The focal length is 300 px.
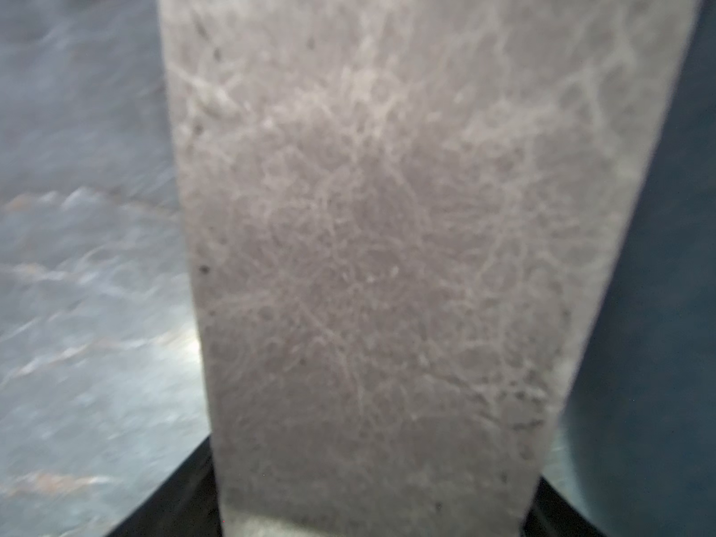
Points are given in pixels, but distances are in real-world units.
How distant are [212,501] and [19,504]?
117 mm

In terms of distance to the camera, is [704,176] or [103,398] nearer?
[704,176]

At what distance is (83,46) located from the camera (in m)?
0.069

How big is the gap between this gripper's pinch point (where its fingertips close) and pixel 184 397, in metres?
0.059

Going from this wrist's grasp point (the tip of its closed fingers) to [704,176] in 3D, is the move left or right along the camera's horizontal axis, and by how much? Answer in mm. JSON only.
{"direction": "right", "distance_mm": 94}

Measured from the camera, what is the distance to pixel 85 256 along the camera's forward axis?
0.282ft

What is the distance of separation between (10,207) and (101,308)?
0.034m

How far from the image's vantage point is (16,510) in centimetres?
12.2

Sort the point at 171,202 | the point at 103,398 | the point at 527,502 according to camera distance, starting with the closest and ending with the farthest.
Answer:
the point at 527,502 → the point at 171,202 → the point at 103,398

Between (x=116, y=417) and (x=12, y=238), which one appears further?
(x=116, y=417)

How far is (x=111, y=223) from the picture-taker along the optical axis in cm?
8.3

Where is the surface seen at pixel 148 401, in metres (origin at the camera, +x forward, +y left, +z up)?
(0.104, 0.073, -0.043)

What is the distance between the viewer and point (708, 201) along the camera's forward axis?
84 mm

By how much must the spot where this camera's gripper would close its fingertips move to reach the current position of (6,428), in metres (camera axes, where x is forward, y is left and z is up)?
(0.011, 0.126, -0.006)

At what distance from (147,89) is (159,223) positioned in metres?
0.032

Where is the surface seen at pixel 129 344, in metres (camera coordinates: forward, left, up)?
(0.096, 0.074, -0.023)

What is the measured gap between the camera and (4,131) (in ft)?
0.244

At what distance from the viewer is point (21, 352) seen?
3.81 inches

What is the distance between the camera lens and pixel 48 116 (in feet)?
0.241

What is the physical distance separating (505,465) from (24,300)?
0.137 metres

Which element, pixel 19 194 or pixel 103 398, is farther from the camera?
pixel 103 398

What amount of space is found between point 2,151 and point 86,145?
0.023 metres

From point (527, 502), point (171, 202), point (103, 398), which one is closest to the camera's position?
point (527, 502)

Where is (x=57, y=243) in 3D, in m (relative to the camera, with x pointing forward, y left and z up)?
(0.085, 0.087, 0.007)

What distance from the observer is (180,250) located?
8.6 cm
